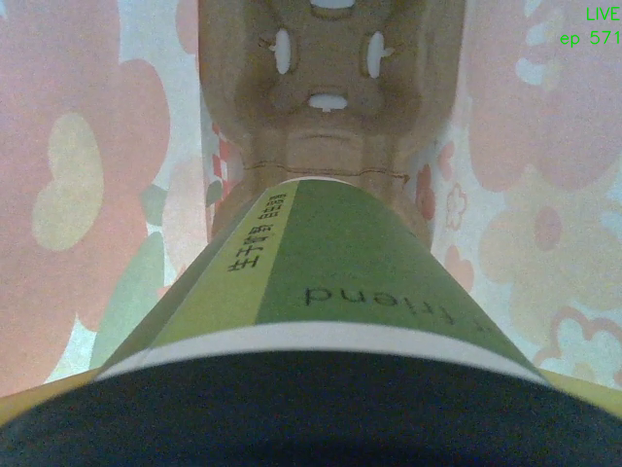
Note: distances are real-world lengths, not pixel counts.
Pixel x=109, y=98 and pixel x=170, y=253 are ninety-seven millimetres apart.
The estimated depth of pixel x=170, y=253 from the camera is two hundred forty-seven millimetres.
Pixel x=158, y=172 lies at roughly two hundred thirty-three millimetres from the camera.
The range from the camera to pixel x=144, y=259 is two hundred forty-eight millimetres.
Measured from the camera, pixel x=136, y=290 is two hundred fifty millimetres away.
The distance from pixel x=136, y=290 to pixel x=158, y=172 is eighty millimetres.
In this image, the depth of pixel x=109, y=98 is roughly two hundred eleven millimetres.
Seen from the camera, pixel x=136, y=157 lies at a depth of two hundred twenty-seven millimetres.
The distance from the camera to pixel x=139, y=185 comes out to two hundred thirty-four millimetres.
